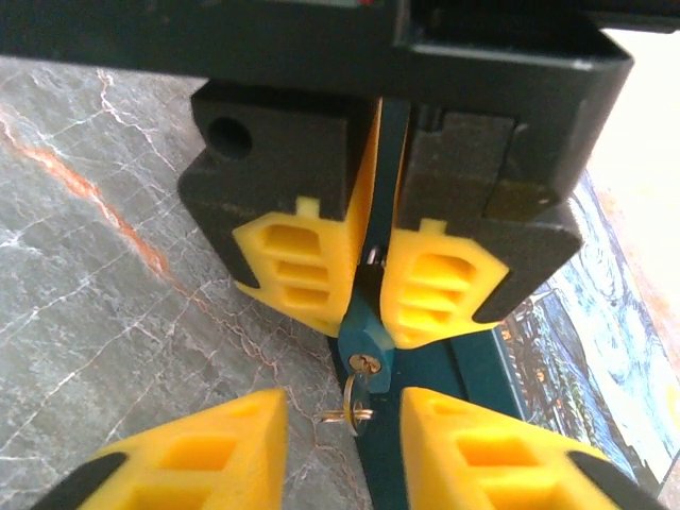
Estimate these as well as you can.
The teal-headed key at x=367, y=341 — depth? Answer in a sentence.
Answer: The teal-headed key at x=367, y=341 lies at roughly 4 inches from the camera.
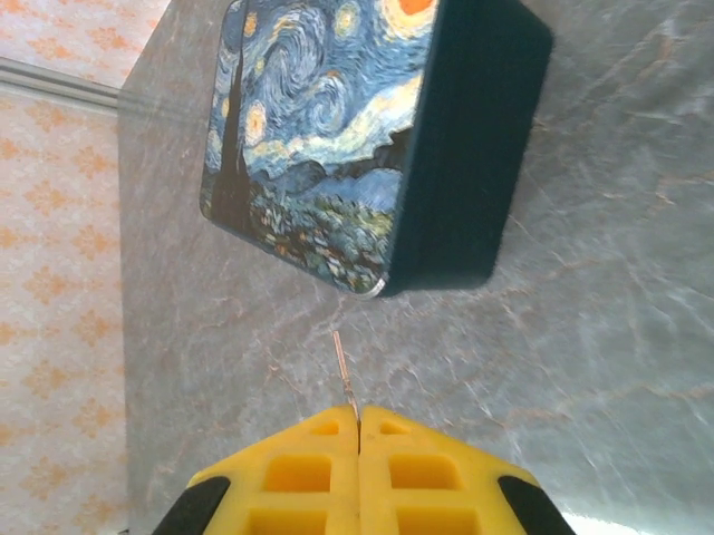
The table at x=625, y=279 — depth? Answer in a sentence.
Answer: The table at x=625, y=279 lies at roughly 6 inches from the camera.
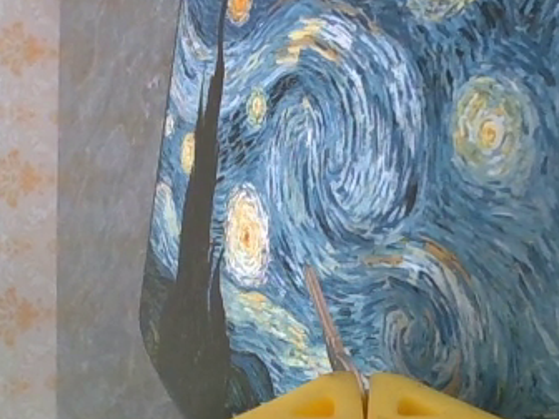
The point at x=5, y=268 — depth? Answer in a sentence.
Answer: The point at x=5, y=268 lies at roughly 28 inches from the camera.
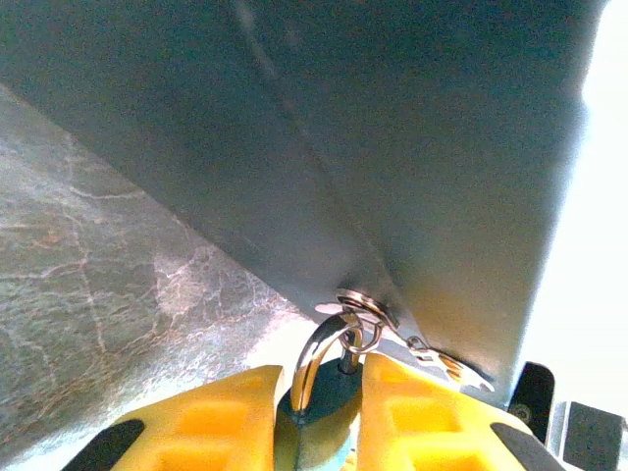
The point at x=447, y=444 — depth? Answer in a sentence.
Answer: The point at x=447, y=444 lies at roughly 2 inches from the camera.
